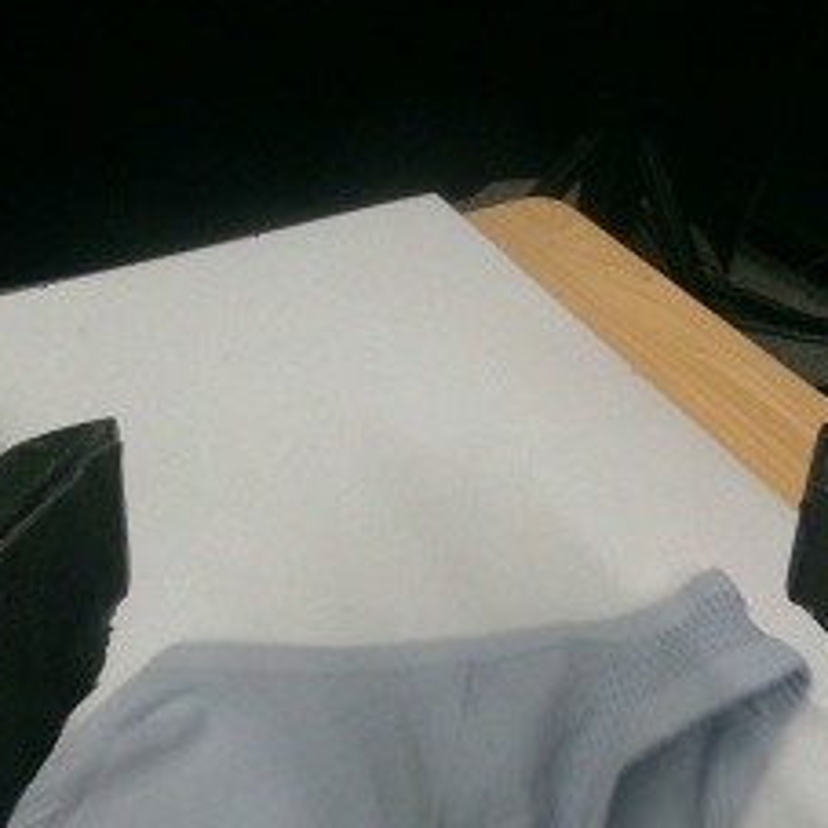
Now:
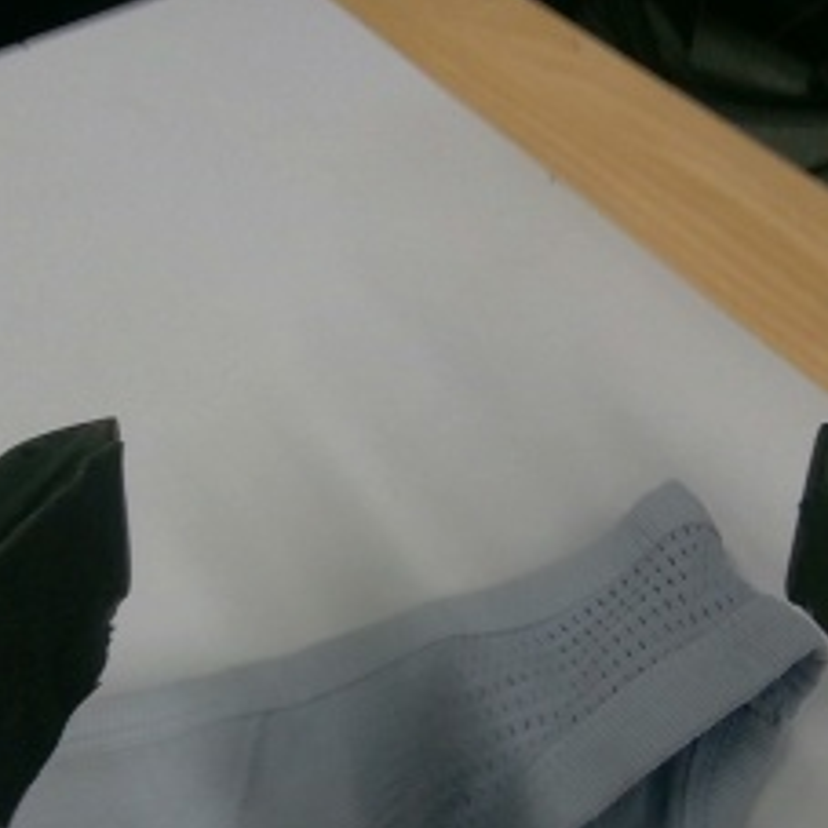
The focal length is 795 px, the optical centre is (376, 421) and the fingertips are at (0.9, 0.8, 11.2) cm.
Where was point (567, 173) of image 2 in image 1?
[640, 369]
